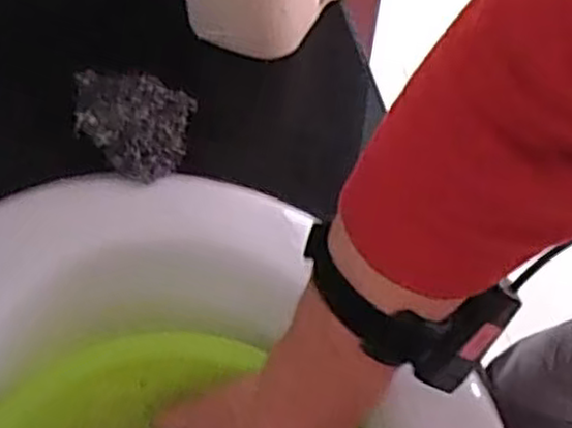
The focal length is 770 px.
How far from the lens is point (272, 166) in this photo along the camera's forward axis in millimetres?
944

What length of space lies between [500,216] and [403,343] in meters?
0.098

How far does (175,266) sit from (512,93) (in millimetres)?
284

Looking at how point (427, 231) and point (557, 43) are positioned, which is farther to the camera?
point (427, 231)

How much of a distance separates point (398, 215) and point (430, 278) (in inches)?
1.41

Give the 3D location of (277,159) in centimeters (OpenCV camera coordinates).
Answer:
(-1.0, -6.6, 93.9)

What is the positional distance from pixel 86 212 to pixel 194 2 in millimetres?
168

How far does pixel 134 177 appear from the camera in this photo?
505mm

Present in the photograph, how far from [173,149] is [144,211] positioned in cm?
4.7

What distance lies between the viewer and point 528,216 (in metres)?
0.322

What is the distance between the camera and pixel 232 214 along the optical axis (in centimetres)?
50.9

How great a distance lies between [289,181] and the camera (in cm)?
96.0

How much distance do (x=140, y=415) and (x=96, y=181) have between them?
163 millimetres

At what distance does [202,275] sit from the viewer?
50.5cm

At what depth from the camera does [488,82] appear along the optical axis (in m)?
0.289

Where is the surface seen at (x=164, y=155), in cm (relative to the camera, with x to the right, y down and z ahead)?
(-8.1, -3.9, 51.3)

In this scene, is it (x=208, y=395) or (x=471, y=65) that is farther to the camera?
(x=208, y=395)

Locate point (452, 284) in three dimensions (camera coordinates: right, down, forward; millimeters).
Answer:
(76, 33, 355)

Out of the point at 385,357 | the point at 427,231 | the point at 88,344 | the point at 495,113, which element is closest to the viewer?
the point at 495,113

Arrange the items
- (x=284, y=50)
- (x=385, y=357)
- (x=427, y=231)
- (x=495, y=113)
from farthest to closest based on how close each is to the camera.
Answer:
(x=284, y=50), (x=385, y=357), (x=427, y=231), (x=495, y=113)

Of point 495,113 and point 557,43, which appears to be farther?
point 495,113

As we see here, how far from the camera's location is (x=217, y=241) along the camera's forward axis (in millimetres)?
504

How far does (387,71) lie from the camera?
5.039ft
